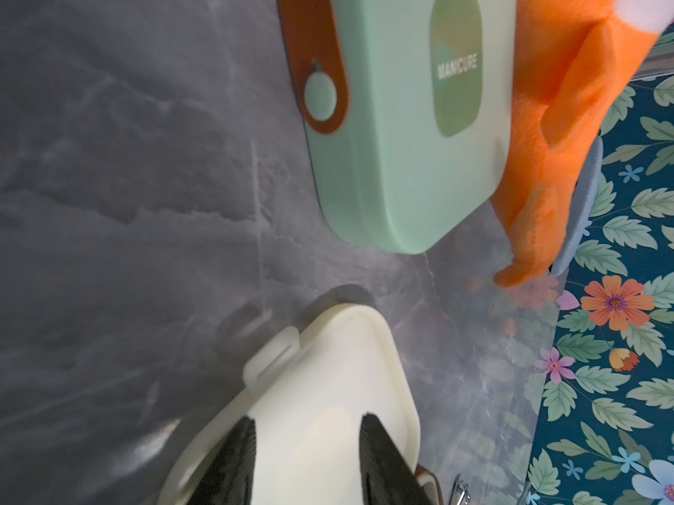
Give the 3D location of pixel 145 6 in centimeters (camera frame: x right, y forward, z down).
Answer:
(-4.2, 6.4, -5.0)

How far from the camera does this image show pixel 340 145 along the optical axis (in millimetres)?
92

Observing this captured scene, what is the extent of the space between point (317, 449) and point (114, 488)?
71mm

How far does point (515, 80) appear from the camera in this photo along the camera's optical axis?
154mm

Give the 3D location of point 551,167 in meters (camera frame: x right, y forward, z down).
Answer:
(0.099, 0.150, -0.037)

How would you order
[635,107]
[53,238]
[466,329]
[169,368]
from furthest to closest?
[635,107] → [466,329] → [169,368] → [53,238]

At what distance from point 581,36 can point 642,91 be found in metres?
0.612

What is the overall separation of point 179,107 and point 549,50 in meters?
0.160

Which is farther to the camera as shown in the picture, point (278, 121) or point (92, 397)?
point (278, 121)

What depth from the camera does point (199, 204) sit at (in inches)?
3.05

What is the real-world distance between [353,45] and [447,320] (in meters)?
0.170

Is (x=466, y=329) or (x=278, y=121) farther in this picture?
(x=466, y=329)

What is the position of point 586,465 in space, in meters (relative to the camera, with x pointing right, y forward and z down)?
(0.447, 0.578, 0.360)

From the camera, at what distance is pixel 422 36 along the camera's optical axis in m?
0.093

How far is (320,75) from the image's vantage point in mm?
85

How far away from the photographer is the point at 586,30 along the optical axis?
0.137m

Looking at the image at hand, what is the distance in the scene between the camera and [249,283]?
92 mm

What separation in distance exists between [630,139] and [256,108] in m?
0.729

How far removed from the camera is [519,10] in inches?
5.56

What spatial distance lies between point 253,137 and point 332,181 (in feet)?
0.091

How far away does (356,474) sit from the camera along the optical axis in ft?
0.466

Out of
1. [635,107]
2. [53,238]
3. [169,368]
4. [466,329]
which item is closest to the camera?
[53,238]

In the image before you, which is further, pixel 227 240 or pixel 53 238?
pixel 227 240
